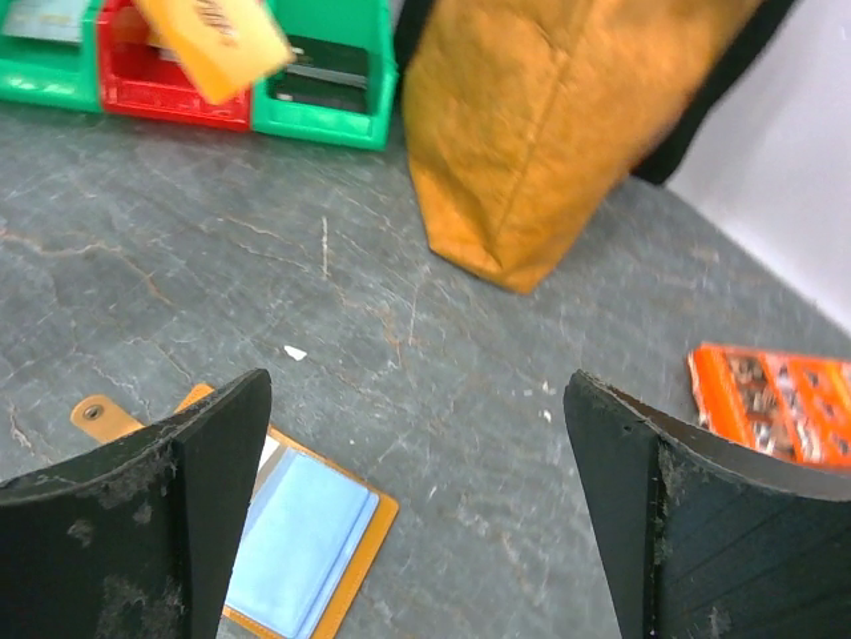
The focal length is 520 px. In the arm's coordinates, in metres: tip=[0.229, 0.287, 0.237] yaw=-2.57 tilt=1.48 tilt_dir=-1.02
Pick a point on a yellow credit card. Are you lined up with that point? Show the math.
Yellow credit card: pixel (229, 43)
Spot straight below the gripper: (337, 539)
Error right in the image ≈ -0.086 m
Error up in the image ≈ 0.182 m
Image right, in the arm's axes = (cos(yaw), sin(yaw)) = (cos(-2.57), sin(-2.57)) = (-0.841, -0.541)
Image up, in the arm's axes = (-sin(yaw), cos(yaw)) = (0.541, -0.841)
Move = error right × image right + error up × image up = -0.086 × (-0.841, -0.541) + 0.182 × (0.541, -0.841) = (0.171, -0.107) m
Target = tip + move = (0.229, 0.287) + (0.171, -0.107) = (0.400, 0.180) m
Distance to move = √(0.171² + (-0.107)²) = 0.202 m
Lined up (within 0.02 m)? 0.202 ≥ 0.02, so no
